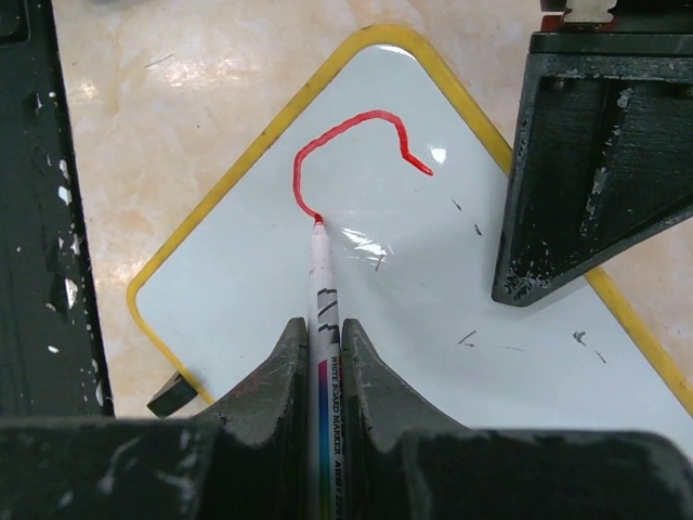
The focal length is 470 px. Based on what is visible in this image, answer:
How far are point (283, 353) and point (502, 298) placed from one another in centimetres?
8.7

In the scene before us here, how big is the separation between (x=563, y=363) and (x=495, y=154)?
81mm

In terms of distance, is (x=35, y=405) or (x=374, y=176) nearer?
(x=374, y=176)

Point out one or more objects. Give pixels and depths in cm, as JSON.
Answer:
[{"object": "red handwritten stroke", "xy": [349, 121], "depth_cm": 18.2}]

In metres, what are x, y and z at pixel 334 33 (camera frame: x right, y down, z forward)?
(-0.009, -0.157, 0.323)

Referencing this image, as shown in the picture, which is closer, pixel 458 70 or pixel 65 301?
pixel 65 301

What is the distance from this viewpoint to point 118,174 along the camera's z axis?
0.296 metres

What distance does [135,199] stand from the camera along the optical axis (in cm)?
29.7

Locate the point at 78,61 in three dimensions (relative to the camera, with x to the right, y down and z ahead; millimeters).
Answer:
(-171, -126, 294)

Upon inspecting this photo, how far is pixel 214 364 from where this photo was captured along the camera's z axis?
259 millimetres

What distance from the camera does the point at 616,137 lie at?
4.72 inches

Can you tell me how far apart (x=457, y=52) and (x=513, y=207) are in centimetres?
23.9

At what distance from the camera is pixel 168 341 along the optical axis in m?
0.270

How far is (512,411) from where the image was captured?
0.188 metres

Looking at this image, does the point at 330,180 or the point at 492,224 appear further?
the point at 330,180

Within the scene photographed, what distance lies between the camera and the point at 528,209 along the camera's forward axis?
14.1cm

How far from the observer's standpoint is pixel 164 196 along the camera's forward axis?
0.984 feet

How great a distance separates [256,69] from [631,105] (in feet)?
0.829
